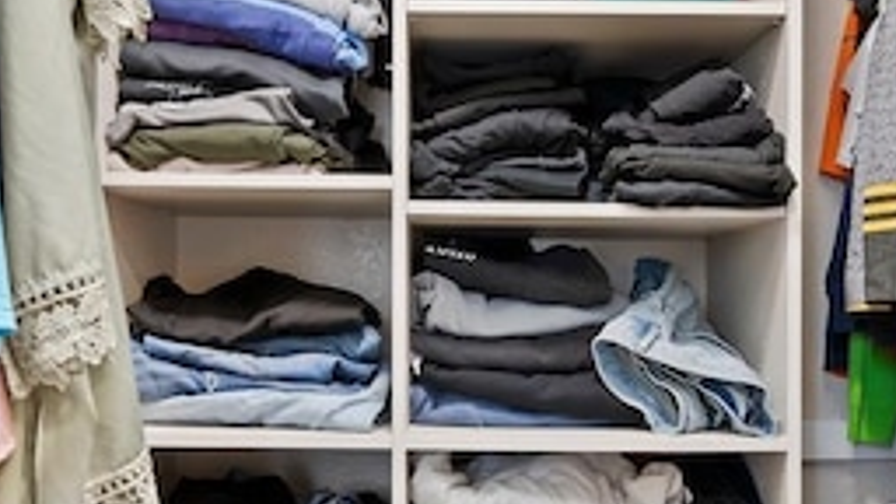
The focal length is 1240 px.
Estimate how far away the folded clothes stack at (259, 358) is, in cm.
158.0
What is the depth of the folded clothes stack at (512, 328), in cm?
160.3
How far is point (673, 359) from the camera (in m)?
1.560
